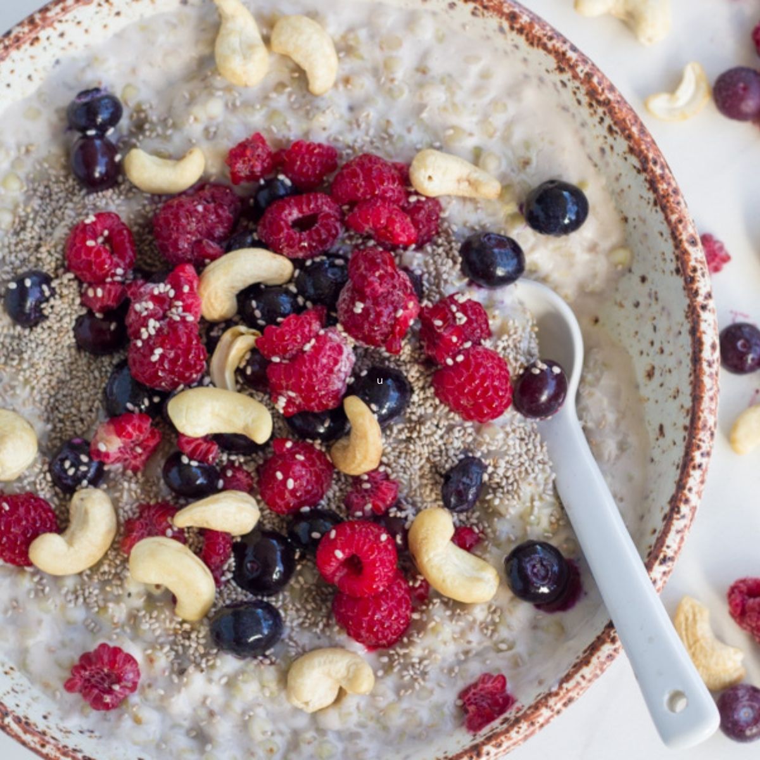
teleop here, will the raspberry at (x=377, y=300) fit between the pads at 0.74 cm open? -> Nope.
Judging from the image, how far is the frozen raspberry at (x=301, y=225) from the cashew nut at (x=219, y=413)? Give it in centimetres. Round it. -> ~5 cm.
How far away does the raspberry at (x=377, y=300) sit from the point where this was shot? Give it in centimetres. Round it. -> ~36 cm.
